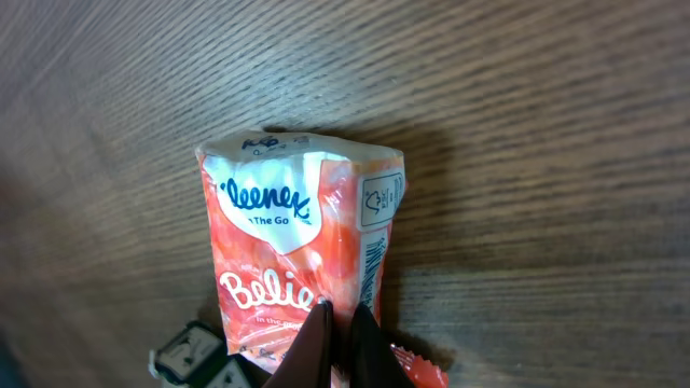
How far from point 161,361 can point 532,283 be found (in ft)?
0.45

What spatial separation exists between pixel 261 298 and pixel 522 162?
80 millimetres

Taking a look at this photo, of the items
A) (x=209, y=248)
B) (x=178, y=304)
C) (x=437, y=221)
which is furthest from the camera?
(x=178, y=304)

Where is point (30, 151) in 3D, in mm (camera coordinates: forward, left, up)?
(190, 171, 23)

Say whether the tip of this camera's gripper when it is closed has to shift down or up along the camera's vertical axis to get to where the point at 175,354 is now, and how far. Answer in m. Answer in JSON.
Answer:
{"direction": "down", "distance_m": 0.031}

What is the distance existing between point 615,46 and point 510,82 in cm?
2.0

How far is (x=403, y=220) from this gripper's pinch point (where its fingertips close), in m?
0.03

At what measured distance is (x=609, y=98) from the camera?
0.243 feet

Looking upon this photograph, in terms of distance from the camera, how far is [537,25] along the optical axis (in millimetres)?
76

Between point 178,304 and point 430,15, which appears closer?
point 430,15

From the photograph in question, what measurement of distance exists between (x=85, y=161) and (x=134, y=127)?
46 millimetres

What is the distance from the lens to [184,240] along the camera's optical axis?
0.501 feet

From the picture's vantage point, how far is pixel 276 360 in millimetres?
109

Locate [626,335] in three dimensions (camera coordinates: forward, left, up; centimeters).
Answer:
(8.6, -7.1, -3.6)

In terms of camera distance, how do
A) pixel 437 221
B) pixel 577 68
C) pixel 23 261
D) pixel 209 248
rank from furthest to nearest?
1. pixel 23 261
2. pixel 209 248
3. pixel 437 221
4. pixel 577 68

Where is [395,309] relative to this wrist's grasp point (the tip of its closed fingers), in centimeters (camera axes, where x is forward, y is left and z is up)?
(1.9, -1.8, -0.3)

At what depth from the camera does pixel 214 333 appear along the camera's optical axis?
6.26 inches

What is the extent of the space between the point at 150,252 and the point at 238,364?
0.07m

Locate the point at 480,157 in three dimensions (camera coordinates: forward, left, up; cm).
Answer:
(8.9, -3.5, 0.9)

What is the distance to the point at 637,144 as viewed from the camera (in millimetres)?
74

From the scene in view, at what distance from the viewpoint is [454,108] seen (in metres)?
0.09

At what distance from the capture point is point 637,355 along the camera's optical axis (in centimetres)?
8.6

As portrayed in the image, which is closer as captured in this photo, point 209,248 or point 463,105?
point 463,105

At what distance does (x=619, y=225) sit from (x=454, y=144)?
0.137 ft

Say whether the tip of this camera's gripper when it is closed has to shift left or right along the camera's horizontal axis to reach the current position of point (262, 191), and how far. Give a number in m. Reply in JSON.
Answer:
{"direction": "left", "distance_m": 0.019}

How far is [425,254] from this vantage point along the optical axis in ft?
0.34

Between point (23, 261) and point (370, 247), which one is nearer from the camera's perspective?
point (370, 247)
